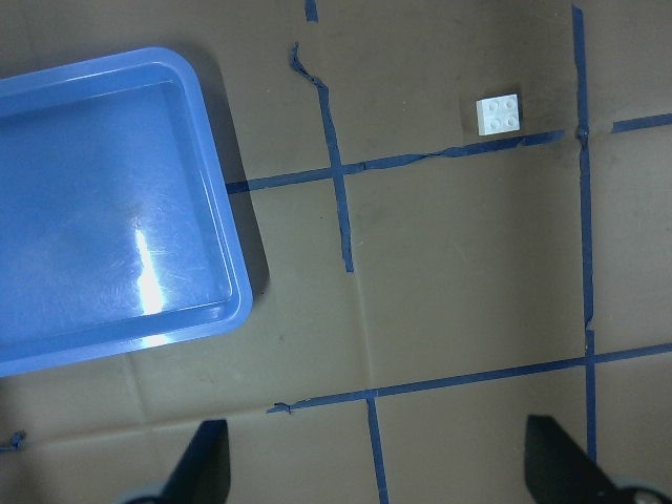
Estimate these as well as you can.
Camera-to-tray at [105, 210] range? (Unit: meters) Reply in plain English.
The tray sits about 0.471 metres away.
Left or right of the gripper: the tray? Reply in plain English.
I'm going with left.
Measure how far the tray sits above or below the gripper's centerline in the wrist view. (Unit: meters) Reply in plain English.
Go 0.069 metres up.
